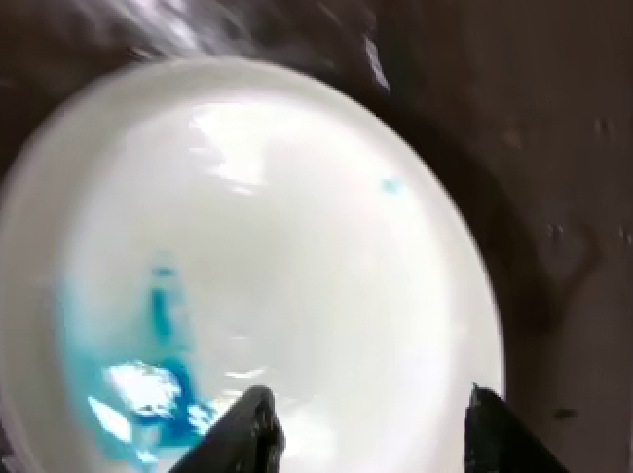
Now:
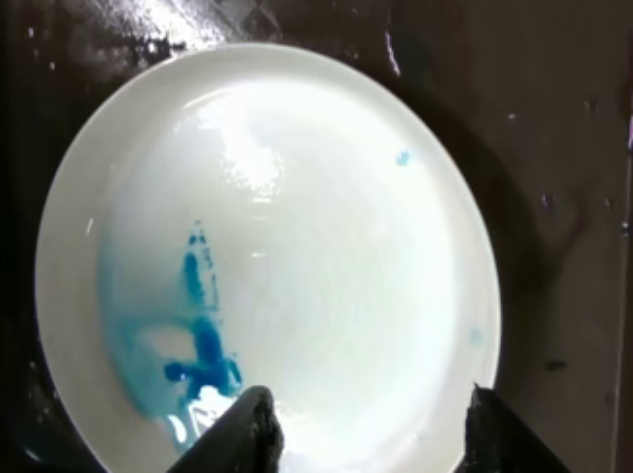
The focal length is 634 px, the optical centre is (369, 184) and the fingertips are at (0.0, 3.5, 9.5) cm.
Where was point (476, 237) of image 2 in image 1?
[473, 274]
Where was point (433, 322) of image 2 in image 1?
[427, 366]
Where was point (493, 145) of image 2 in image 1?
[494, 169]
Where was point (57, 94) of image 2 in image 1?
[6, 110]
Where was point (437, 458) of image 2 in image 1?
out of view
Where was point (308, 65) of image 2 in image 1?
[279, 82]
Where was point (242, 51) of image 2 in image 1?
[204, 68]
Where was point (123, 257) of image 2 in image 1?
[84, 291]
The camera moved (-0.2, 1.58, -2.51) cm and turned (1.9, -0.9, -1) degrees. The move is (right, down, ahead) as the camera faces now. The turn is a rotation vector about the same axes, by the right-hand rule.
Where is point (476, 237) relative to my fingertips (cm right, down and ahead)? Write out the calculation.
In image 1: (473, 274)
Lens distortion: small
Without the rotation = (473, 274) rotated by (-1.9, 0.9, 1) degrees = (482, 298)
Shift in y = 298 - 237 = 61 px
Pixels from centre = 298 - 184 = 114 px
Depth = (focal length * move down - pixels from centre * move ahead) / shift = (634 * 1.58 - 114 * (-2.51)) / 61 = (1001.72 - (-286.14)) / 61 = 1287.86 / 61 = 21.1 cm
Right of the camera = (x - centre x) * depth / focal length = (476 - 369) * 21.1 / 634 = 3.6 cm
Down from the camera = (y - centre y) * depth / focal length = (237 - 184) * 21.1 / 634 = 1.8 cm
Offset = (right, down, depth) - fingertips = (3.6, 1.8, 21.1) - (0.0, 3.5, 9.5) = (3.6, -1.7, 11.6) cm
Between the fingers? no
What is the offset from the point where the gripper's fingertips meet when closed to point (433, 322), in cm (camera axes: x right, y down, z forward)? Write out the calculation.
In image 1: (427, 366)
Lens distortion: small
Without the rotation = (427, 366) rotated by (-1.9, 0.9, 1) degrees = (434, 390)
Shift in y = 390 - 322 = 68 px
Pixels from centre = 390 - 184 = 206 px
Depth = (focal length * move down - pixels from centre * move ahead) / shift = (634 * 1.58 - 206 * (-2.51)) / 68 = (1001.72 - (-517.06)) / 68 = 1518.78 / 68 = 22.3 cm
Right of the camera = (x - centre x) * depth / focal length = (433 - 369) * 22.3 / 634 = 2.3 cm
Down from the camera = (y - centre y) * depth / focal length = (322 - 184) * 22.3 / 634 = 4.9 cm
Offset = (right, down, depth) - fingertips = (2.3, 4.9, 22.3) - (0.0, 3.5, 9.5) = (2.3, 1.4, 12.8) cm
Between the fingers? no
